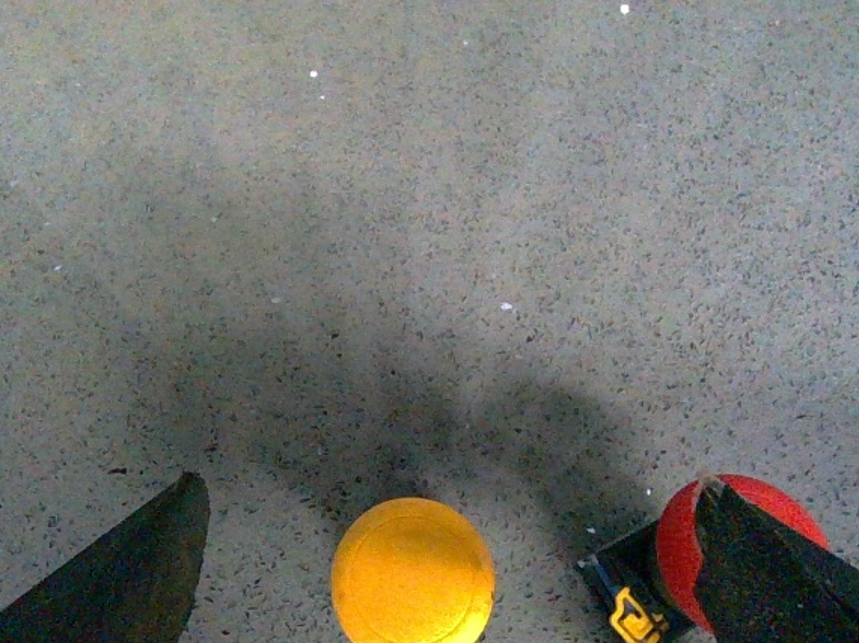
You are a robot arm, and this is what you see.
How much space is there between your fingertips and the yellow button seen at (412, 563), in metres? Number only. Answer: 0.041
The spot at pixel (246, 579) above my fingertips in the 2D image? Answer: no
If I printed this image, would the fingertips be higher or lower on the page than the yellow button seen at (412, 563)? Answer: higher
